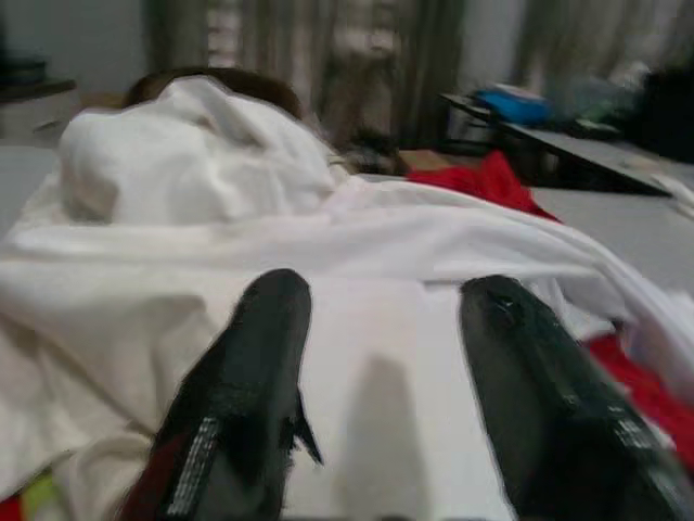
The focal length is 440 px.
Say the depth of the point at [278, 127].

approx. 0.272 m

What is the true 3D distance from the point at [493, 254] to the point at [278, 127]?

approx. 0.150 m

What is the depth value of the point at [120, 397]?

approx. 0.143 m

